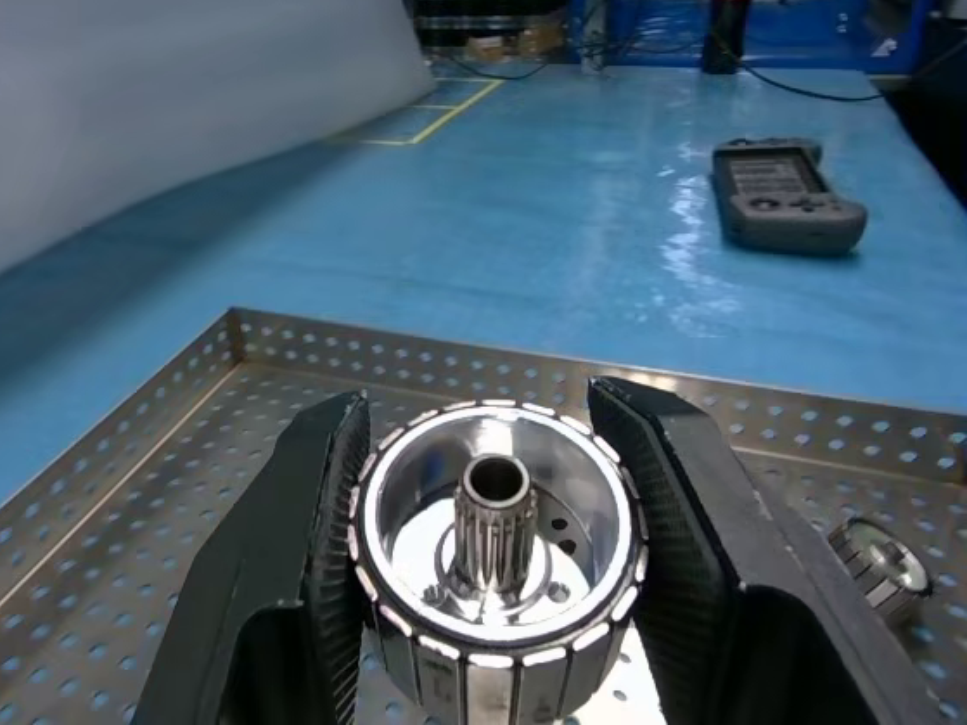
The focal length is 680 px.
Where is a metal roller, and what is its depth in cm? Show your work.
Location: (500, 552)
Endpoints: (355, 563), (646, 563)
Span in pixels = 646 - 355 = 291 px
Real span ≈ 3.1 cm
Distance = focal length * real span / span in pixels = 680 * 3.1 / 291 = 7.2 cm
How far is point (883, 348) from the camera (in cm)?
38.7
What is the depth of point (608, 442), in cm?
9.0
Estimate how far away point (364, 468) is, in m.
0.085
